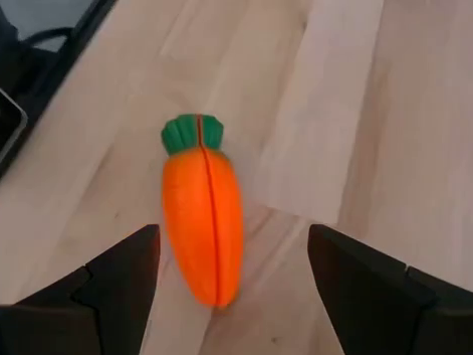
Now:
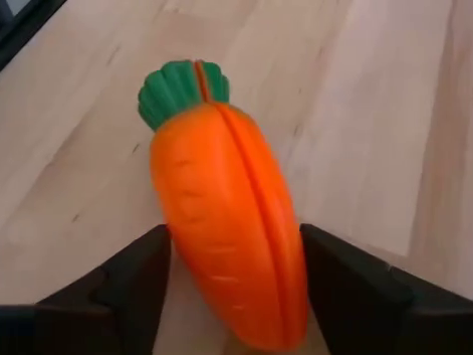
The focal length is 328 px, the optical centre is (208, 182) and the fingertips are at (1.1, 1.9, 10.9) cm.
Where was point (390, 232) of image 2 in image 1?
[324, 210]
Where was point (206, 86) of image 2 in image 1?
[201, 135]
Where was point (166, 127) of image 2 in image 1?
[173, 158]
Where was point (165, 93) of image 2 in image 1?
[176, 135]
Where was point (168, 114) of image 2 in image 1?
[176, 149]
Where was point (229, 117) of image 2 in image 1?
[208, 160]
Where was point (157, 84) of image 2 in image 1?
[172, 129]
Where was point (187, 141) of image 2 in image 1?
[181, 172]
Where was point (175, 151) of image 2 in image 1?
[174, 177]
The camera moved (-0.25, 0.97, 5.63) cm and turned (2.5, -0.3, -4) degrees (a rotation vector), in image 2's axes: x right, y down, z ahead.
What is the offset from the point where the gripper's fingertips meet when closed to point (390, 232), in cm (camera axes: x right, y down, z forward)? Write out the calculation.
In image 1: (324, 210)
Lens distortion: small
Corrected for the turn = (324, 210) rotated by (-2.5, 0.3, 4) degrees = (324, 233)
Parallax in x = 324 − 390 = -66 px
Pixels from centre = 324 − 208 = 116 px
Depth = (focal length × move right − pixels from centre × move ahead) / parallax = (328 × (-0.25) − 116 × 5.63) / (-66) = (-82 − 653.08) / (-66) = -735.08 / (-66) = 11.1 cm
Right of the camera = (x − centre x) × depth / focal length = (390 − 208) × 11.1 / 328 = 6.2 cm
Down from the camera = (y − centre y) × depth / focal length = (232 − 182) × 11.1 / 328 = 1.7 cm
Offset = (right, down, depth) − fingertips = (6.2, 1.7, 11.1) − (1.1, 1.9, 10.9) = (5.1, -0.2, 0.2) cm
If I closed now, would that point be between the fingertips? no
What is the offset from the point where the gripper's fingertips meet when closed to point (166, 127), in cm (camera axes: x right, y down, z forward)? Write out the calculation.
In image 1: (173, 158)
Lens distortion: small
Corrected for the turn = (173, 158) rotated by (-2.5, 0.3, 4) degrees = (176, 170)
Parallax in y = 170 − 127 = 43 px
Pixels from centre = 170 − 182 = -12 px
Depth = (focal length × move down − pixels from centre × move ahead) / parallax = (328 × 0.97 − (-12) × 5.63) / 43 = (318.16 − (-67.56)) / 43 = 385.72 / 43 = 9.0 cm
Right of the camera = (x − centre x) × depth / focal length = (166 − 208) × 9.0 / 328 = -1.2 cm
Down from the camera = (y − centre y) × depth / focal length = (127 − 182) × 9.0 / 328 = -1.5 cm
Offset = (right, down, depth) − fingertips = (-1.2, -1.5, 9.0) − (1.1, 1.9, 10.9) = (-2.3, -3.4, -1.9) cm
If I closed now, would that point be between the fingertips? no
